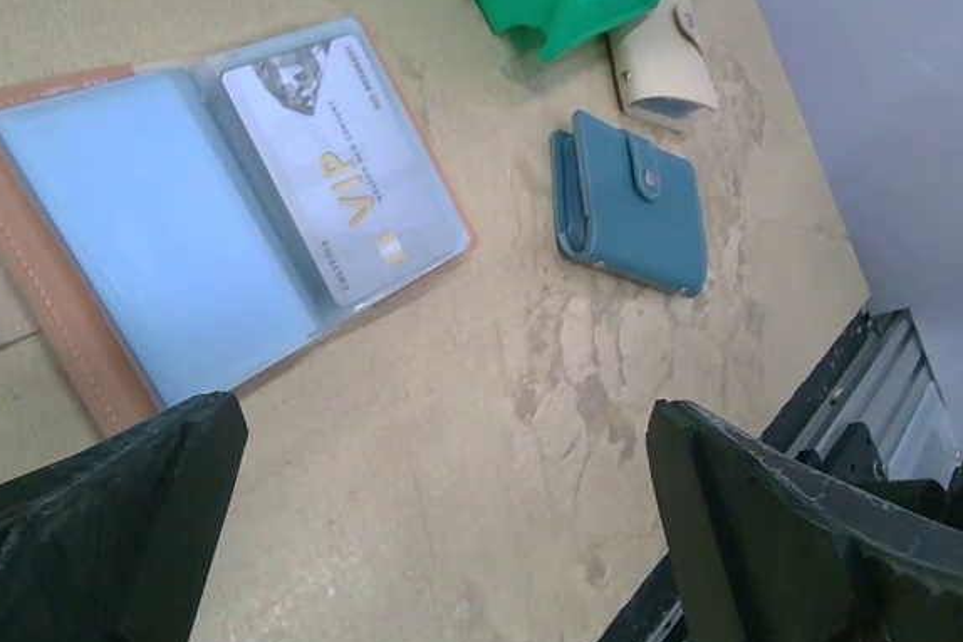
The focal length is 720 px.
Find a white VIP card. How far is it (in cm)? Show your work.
Pixel: (368, 201)
Edges: (290, 50), (407, 278)
Size in pixels = √((407 − 290)² + (278 − 50)²) = 256 px
Physical size ≈ 8.8 cm
Depth = focal length × physical size / size in pixels = 720 × 8.8 / 256 = 24.8 cm
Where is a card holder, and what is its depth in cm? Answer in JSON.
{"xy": [629, 230], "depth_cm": 36.3}
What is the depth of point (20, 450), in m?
0.184
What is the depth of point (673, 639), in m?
0.340
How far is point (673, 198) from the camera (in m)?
0.396
